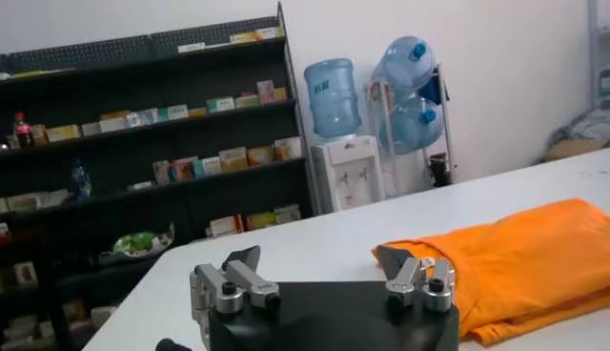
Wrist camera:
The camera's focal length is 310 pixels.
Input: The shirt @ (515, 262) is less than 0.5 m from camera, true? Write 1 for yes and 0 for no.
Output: 1
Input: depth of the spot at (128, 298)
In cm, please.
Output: 45.4 cm
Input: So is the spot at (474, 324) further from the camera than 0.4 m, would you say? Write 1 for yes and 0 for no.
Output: 0
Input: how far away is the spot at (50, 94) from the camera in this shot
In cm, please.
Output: 166.3 cm
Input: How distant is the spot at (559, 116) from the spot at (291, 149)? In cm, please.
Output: 199.4 cm
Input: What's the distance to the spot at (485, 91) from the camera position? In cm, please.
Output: 210.9 cm
